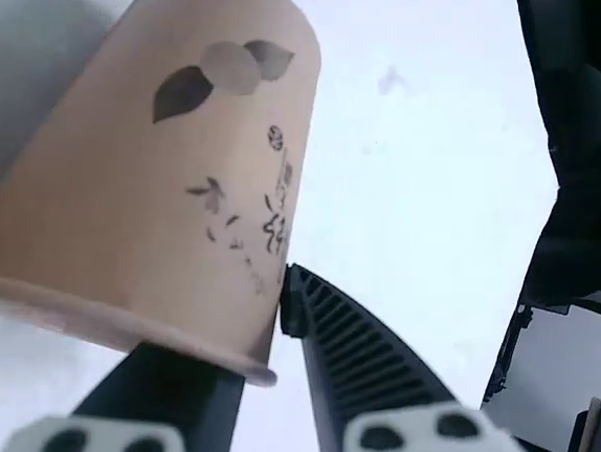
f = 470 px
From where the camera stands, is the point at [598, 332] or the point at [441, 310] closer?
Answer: point at [441, 310]
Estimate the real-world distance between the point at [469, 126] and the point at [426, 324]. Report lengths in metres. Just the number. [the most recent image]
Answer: 0.137
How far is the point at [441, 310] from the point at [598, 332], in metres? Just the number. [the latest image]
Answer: 1.219
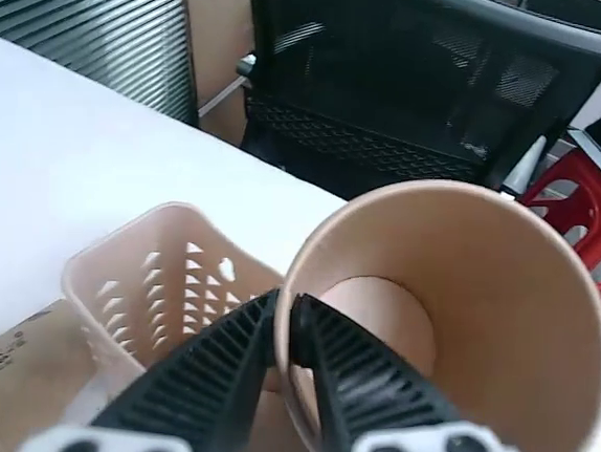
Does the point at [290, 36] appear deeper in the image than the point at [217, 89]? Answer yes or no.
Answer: No.
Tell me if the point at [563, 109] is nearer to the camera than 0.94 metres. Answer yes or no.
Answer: Yes.
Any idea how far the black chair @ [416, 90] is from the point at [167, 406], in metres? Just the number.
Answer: 0.590
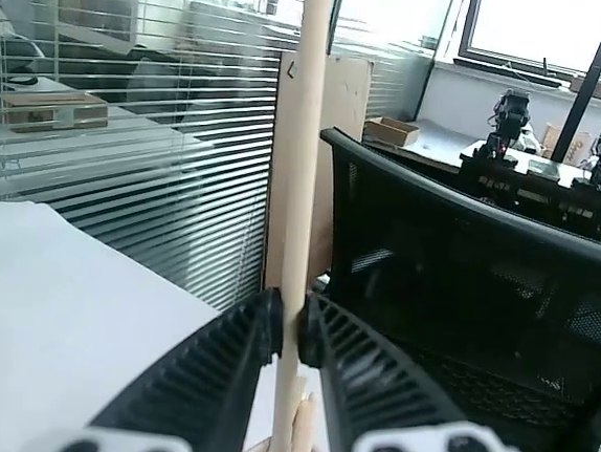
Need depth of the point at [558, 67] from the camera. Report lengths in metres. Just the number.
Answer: 1.709
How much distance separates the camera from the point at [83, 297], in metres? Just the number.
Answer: 0.526
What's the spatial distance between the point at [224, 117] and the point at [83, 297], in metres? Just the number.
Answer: 0.598
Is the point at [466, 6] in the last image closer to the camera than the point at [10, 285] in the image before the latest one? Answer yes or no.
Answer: No.
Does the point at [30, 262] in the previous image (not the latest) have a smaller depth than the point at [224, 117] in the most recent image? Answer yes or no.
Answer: Yes.
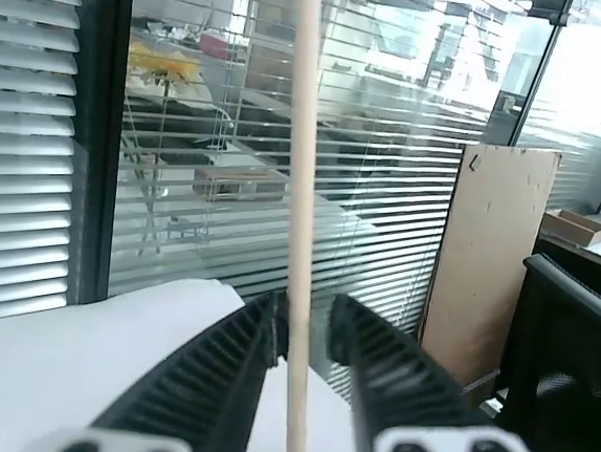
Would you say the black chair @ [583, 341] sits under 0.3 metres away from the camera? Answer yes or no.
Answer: No.
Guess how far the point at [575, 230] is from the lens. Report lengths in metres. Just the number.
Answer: 1.380
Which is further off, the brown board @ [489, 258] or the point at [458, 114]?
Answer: brown board @ [489, 258]
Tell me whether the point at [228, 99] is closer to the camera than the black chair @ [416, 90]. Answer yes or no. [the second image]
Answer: No.
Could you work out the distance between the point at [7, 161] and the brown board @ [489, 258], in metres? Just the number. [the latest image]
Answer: 1.034
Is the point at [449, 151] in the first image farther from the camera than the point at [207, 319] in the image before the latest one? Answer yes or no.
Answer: No.
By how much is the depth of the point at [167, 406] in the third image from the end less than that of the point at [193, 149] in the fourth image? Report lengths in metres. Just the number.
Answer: 0.574
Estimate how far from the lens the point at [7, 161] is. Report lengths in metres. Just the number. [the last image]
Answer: 0.513
